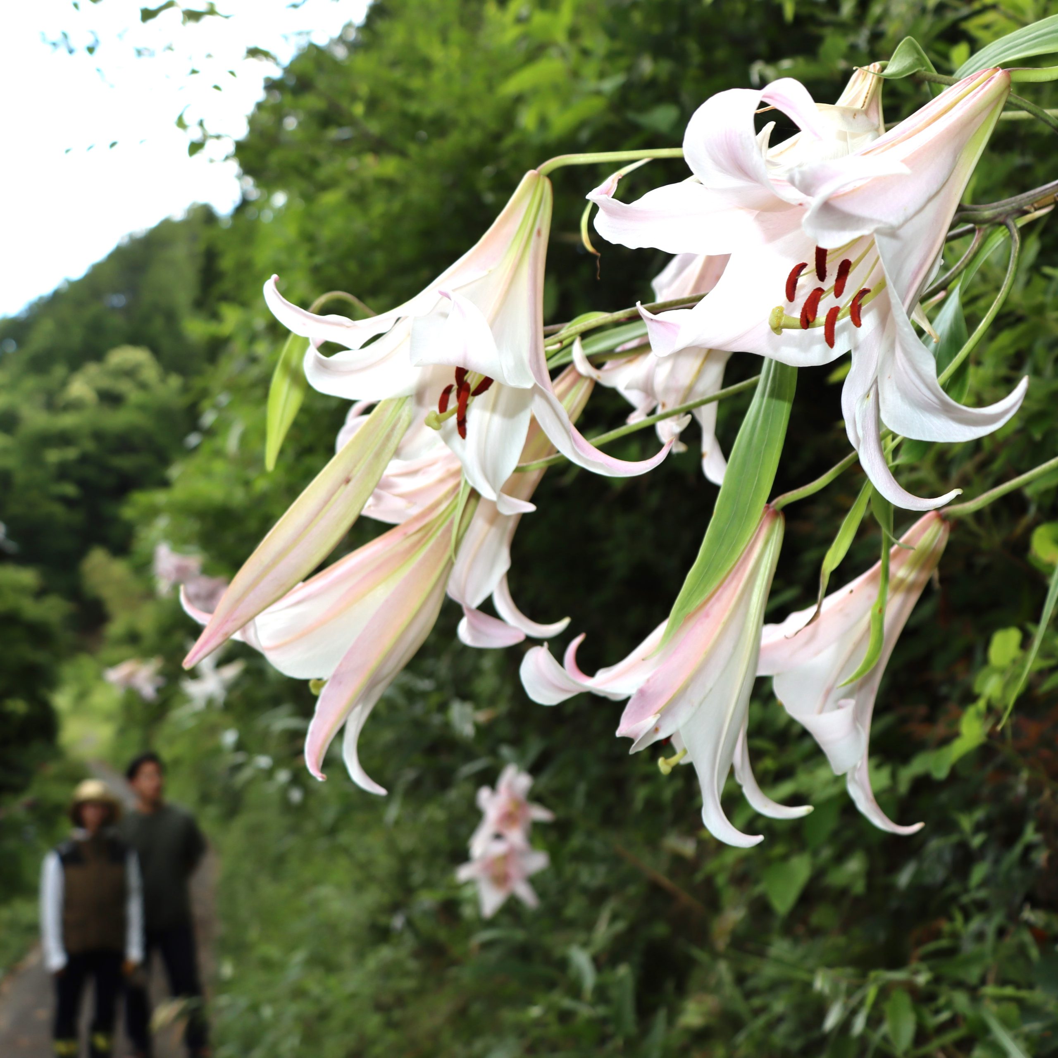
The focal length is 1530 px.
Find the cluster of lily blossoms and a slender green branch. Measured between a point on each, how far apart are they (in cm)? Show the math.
Cluster of lily blossoms: at (503, 410), depth ≈ 59.3 cm
Slender green branch: at (645, 423), depth ≈ 58.5 cm
Offset across the image ≈ 5.5 cm
Depth offset = 59.3 - 58.5 = 0.8 cm
Straight-line distance = sqrt(offset across the image^2 + depth offset^2) = sqrt(5.5^2 + 0.8^2) = 5.6 cm
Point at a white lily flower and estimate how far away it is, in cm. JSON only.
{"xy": [826, 248], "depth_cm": 47.2}
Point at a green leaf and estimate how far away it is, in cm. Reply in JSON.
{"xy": [741, 489], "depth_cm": 53.2}
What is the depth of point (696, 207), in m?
0.513
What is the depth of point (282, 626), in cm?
62.3
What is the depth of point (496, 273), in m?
0.587
